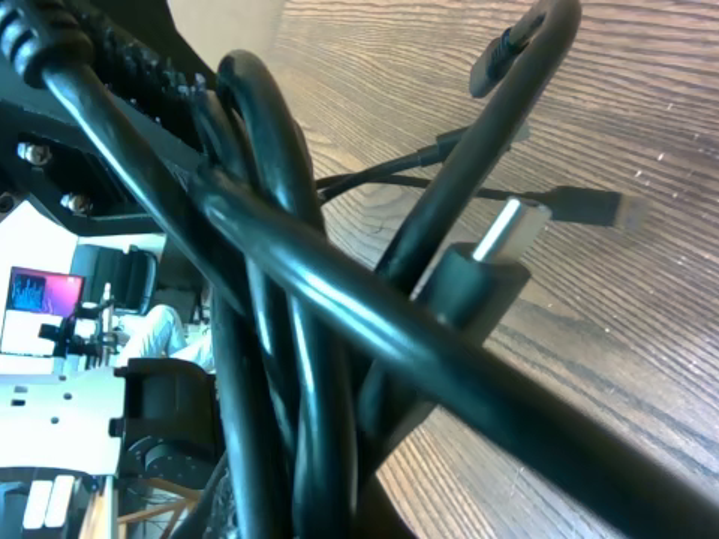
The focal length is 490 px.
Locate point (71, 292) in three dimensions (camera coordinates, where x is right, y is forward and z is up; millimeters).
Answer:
(-1655, 2637, -134)

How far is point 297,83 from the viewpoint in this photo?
2.149 feet

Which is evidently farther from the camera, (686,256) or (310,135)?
(310,135)

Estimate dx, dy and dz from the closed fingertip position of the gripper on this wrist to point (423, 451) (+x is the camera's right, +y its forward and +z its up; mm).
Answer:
(49, 223, -82)

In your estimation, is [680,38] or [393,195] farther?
[393,195]

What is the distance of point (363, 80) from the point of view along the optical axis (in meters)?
0.487

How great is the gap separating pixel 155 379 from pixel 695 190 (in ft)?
1.104

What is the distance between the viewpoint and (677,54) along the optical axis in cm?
22.9

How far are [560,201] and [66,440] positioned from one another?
337mm

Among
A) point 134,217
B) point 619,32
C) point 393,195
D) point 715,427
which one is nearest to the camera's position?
point 134,217

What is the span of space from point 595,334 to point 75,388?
321 millimetres

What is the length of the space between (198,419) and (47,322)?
8.721 ft

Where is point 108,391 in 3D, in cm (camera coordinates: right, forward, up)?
(-17.6, 32.6, -8.6)

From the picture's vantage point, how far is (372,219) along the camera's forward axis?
423 mm

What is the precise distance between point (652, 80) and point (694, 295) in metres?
0.103

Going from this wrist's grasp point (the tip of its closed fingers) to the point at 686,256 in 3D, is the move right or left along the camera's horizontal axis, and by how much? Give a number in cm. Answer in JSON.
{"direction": "right", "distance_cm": 14.2}

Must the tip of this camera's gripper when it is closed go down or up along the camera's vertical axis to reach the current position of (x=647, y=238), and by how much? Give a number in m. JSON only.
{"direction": "up", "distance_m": 0.048}

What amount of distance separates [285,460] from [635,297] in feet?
0.678

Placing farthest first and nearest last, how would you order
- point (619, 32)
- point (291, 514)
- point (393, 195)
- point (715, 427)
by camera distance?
point (393, 195)
point (619, 32)
point (715, 427)
point (291, 514)

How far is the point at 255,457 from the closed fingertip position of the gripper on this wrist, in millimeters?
33

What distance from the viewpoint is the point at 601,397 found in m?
0.228

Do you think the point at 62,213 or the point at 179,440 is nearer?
the point at 62,213

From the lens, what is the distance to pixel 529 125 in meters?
0.294

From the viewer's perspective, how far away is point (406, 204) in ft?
1.256

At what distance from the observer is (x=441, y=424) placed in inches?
12.10

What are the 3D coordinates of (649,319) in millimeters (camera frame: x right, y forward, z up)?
(122, 218, -21)

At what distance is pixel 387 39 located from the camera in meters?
0.461
